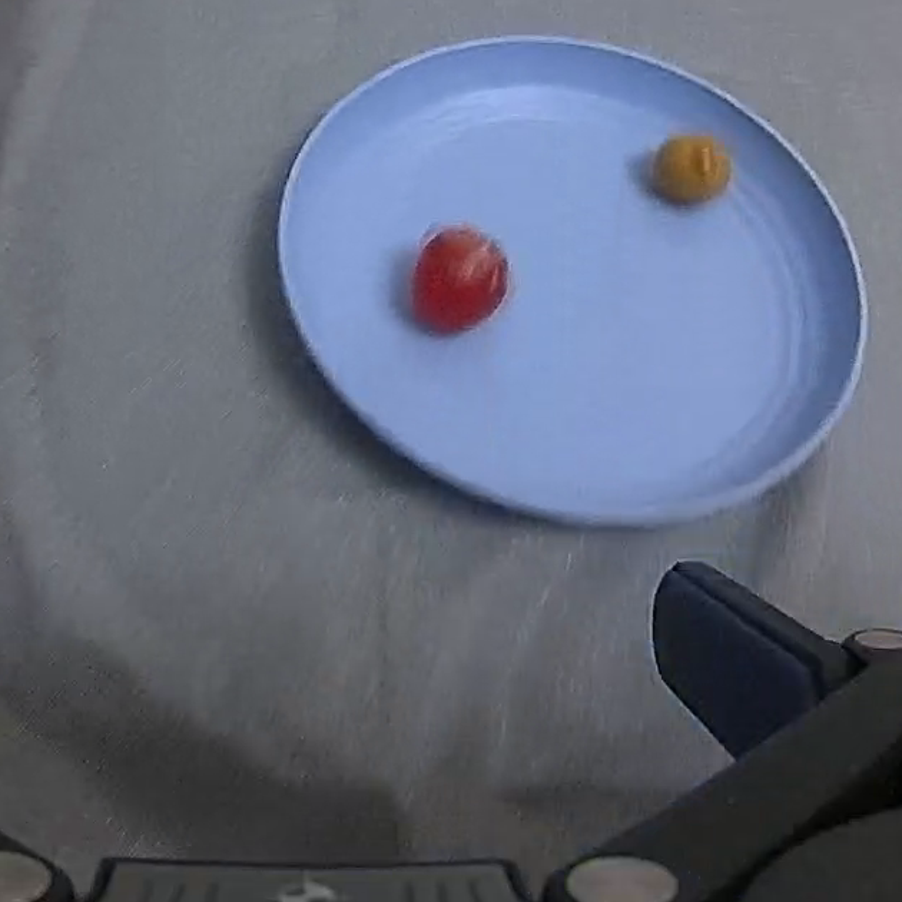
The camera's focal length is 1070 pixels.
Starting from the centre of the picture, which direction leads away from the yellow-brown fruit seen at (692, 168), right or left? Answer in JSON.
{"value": "left"}
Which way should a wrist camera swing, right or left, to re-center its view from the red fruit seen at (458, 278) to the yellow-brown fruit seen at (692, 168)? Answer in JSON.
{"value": "right"}
